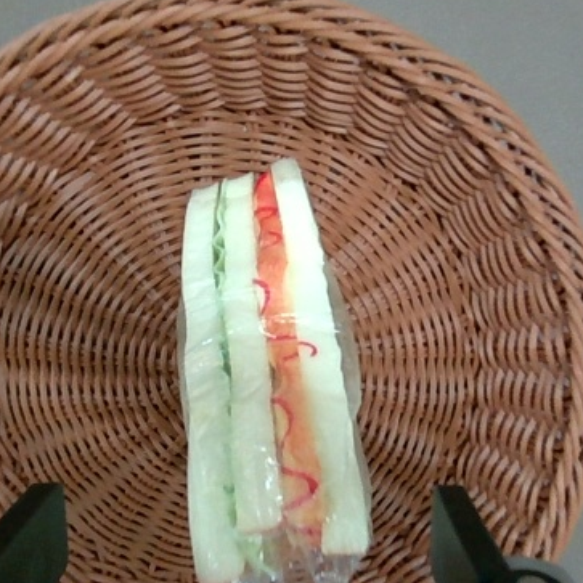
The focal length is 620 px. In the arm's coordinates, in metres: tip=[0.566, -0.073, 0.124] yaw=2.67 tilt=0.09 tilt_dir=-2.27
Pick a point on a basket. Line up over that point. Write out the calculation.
Basket: pixel (4, 360)
Where the gripper would land: (254, 487)
Offset right in the picture ≈ -0.116 m
Offset up in the picture ≈ 0.017 m
Picture right, in the arm's axes = (cos(yaw), sin(yaw)) = (cos(2.67), sin(2.67)) = (-0.891, 0.454)
Picture up, in the arm's axes = (-sin(yaw), cos(yaw)) = (-0.454, -0.891)
Move = offset right · picture right + offset up · picture up = -0.116 · (-0.891, 0.454) + 0.017 · (-0.454, -0.891) = (0.096, -0.068) m
Target = tip + move = (0.566, -0.073) + (0.096, -0.068) = (0.662, -0.141) m
Distance to move = √(0.096² + (-0.068)²) = 0.118 m
Lined up before the move (within 0.02 m)? 0.118 ≥ 0.02, so no
